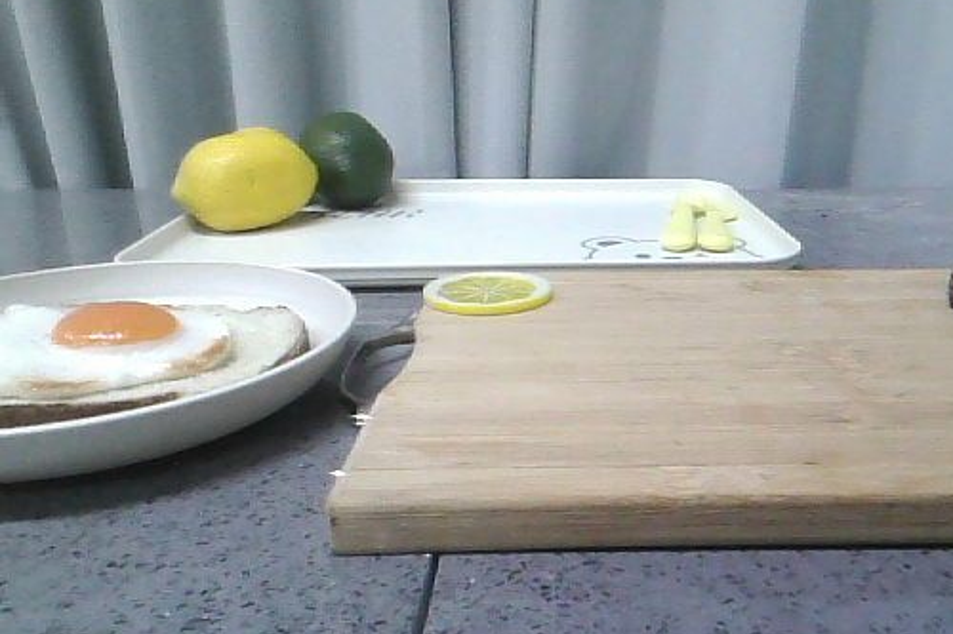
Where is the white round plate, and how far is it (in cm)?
(42, 448), 26.6 cm
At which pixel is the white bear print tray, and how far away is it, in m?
(666, 235), 0.567 m
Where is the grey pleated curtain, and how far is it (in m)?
(925, 82), 0.817 m
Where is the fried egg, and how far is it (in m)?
(90, 343), 0.332 m
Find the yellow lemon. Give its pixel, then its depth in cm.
(241, 179), 58.6 cm
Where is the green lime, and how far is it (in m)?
(353, 155), 0.650 m
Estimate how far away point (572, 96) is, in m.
0.780
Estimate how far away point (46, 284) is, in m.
0.419
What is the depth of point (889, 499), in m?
0.257
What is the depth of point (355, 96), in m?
0.782
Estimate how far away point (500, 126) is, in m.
0.768
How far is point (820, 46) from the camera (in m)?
0.799
